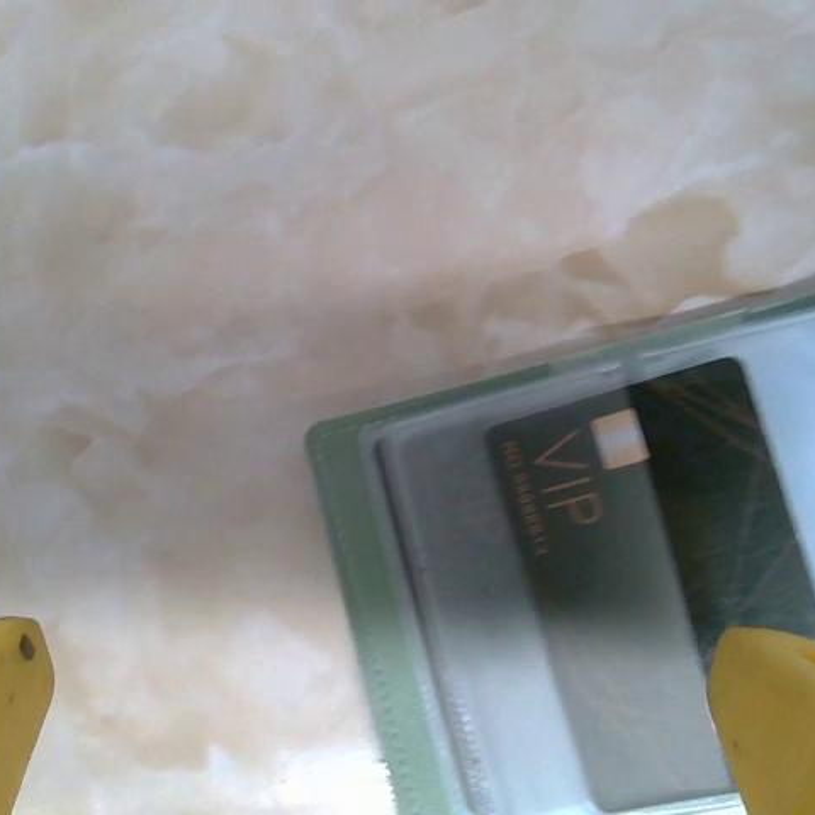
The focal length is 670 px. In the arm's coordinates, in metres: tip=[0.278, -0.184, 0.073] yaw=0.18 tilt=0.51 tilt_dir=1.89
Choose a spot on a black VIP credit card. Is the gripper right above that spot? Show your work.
Black VIP credit card: pixel (674, 445)
Going straight down, the gripper lands at: (399, 574)
Error right in the image ≈ 0.058 m
Error up in the image ≈ 0.030 m
Image right, in the arm's axes = (cos(yaw), sin(yaw)) = (cos(0.18), sin(0.18)) = (0.984, 0.179)
Image up, in the arm's axes = (-sin(yaw), cos(yaw)) = (-0.179, 0.984)
Move = error right · image right + error up · image up = 0.058 · (0.984, 0.179) + 0.030 · (-0.179, 0.984) = (0.052, 0.040) m
New position = tip + move = (0.278, -0.184) + (0.052, 0.040) = (0.330, -0.144) m
Distance to move = √(0.052² + 0.040²) = 0.066 m
Lined up (within 0.02 m)? 0.066 ≥ 0.02, so no
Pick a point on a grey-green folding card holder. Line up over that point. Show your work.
Grey-green folding card holder: pixel (505, 680)
Going straight down, the gripper lands at: (399, 574)
Error right in the image ≈ 0.024 m
Error up in the image ≈ -0.022 m
Image right, in the arm's axes = (cos(yaw), sin(yaw)) = (cos(0.18), sin(0.18)) = (0.984, 0.179)
Image up, in the arm's axes = (-sin(yaw), cos(yaw)) = (-0.179, 0.984)
Move = error right · image right + error up · image up = 0.024 · (0.984, 0.179) + (-0.022) · (-0.179, 0.984) = (0.028, -0.017) m
New position = tip + move = (0.278, -0.184) + (0.028, -0.017) = (0.306, -0.201) m
Distance to move = √(0.028² + (-0.017)²) = 0.033 m
Lined up already (within 0.02 m)? 0.033 ≥ 0.02, so no
